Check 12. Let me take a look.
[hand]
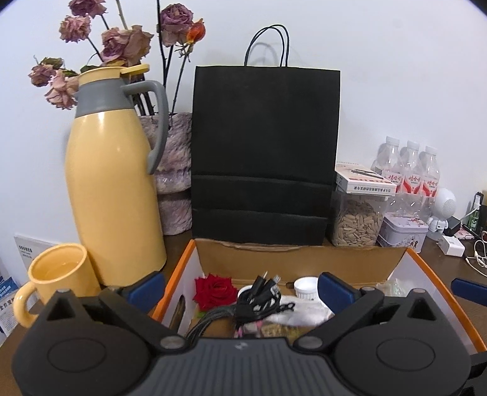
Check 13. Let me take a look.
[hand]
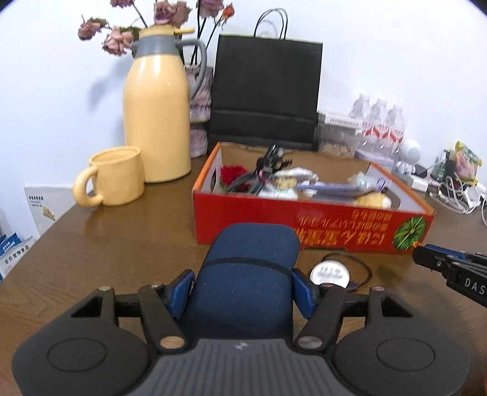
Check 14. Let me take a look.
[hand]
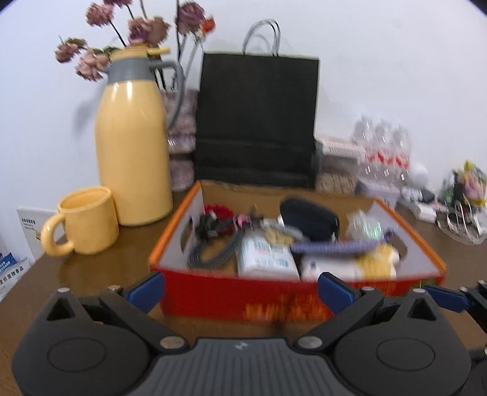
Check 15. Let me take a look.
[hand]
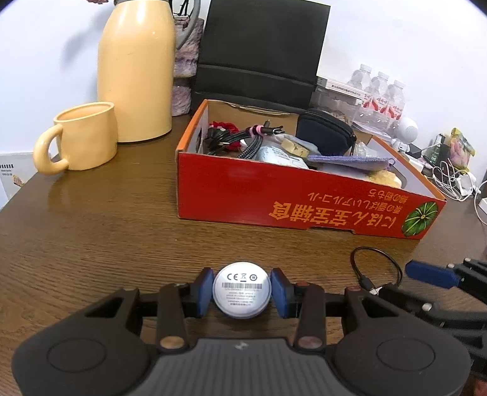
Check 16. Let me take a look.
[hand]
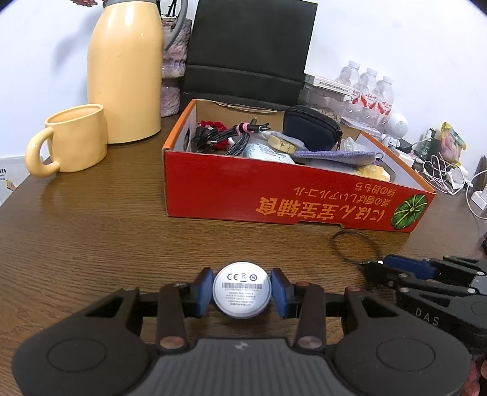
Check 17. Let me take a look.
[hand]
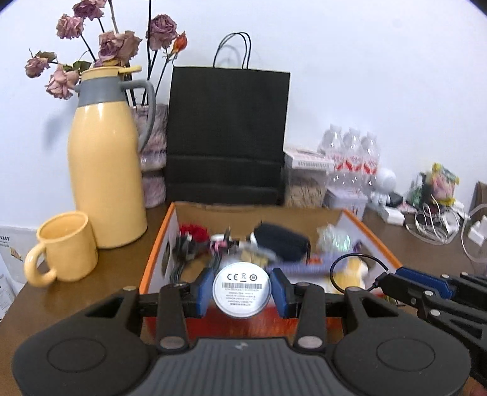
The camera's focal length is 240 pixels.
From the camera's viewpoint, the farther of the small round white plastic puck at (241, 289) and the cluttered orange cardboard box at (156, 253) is the cluttered orange cardboard box.
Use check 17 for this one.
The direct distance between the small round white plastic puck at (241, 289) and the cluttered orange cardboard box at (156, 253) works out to 17.1cm.
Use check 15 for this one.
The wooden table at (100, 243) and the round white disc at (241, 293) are 13.9cm apart.
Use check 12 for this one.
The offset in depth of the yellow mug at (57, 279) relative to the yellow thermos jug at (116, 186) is -7.3cm.
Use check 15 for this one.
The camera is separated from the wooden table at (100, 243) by 18.2cm.
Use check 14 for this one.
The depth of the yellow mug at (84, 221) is 28.4cm.
